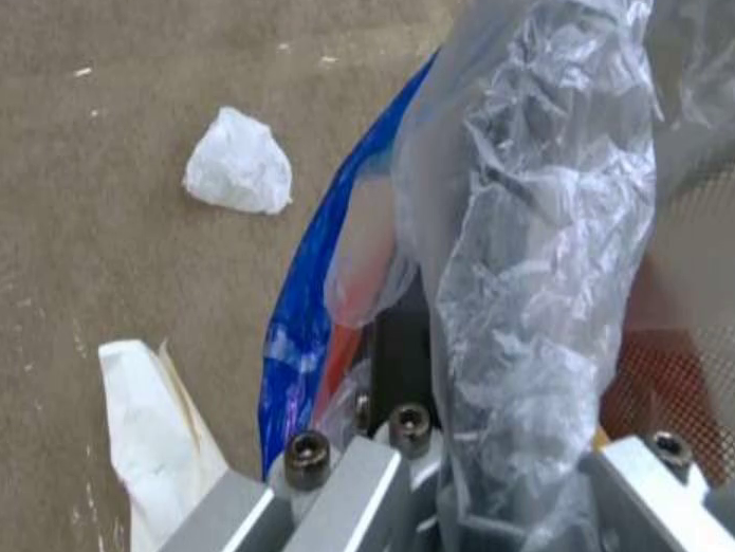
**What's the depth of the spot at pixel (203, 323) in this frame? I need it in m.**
0.496 metres or so.

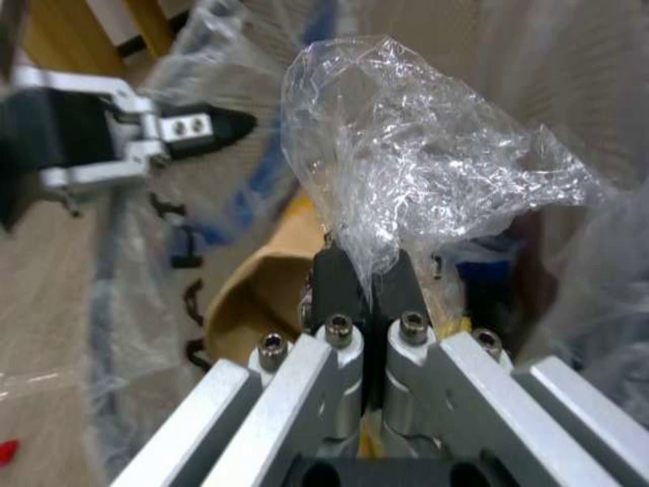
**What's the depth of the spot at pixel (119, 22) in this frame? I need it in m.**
1.672 metres or so.

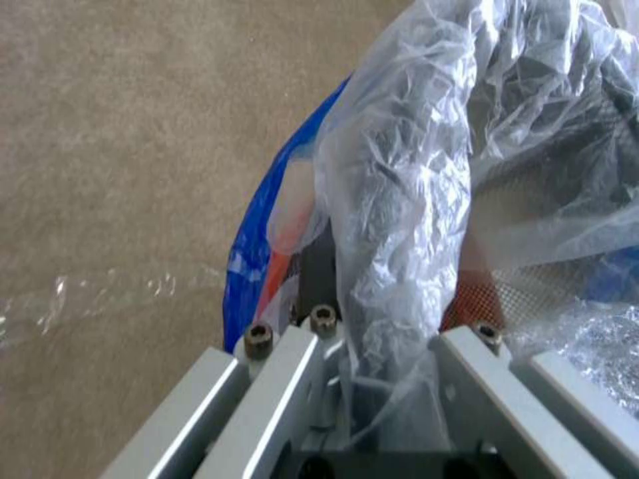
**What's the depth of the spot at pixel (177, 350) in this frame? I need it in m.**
0.437 metres or so.

